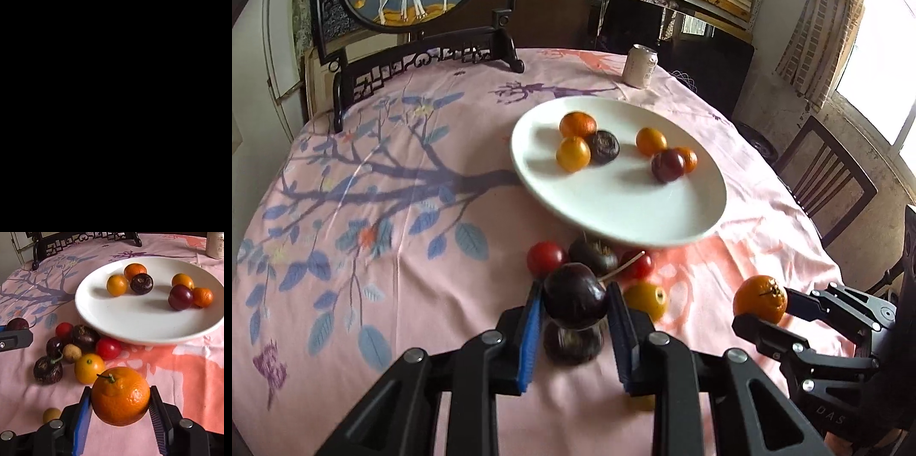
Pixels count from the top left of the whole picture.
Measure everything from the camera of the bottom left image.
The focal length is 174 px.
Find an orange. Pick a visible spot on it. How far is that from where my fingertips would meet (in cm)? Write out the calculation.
Where the fingertips would meet: at (123, 395), depth ≈ 12.9 cm
Orange: at (120, 396), depth ≈ 9.9 cm
Forward = object depth − fingertip depth = 9.9 − 12.9 = -3.0 cm
Right of the fingertips ≈ -0.2 cm
Down from the fingertips ≈ -0.8 cm
Distance = √(forward² + right² + down²) = √((-3.0)² + (-0.2)² + (-0.8)²) = 3.1 cm
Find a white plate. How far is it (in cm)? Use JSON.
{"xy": [152, 327], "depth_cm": 24.5}
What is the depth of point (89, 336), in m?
0.22
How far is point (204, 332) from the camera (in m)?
0.19
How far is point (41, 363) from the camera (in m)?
0.21
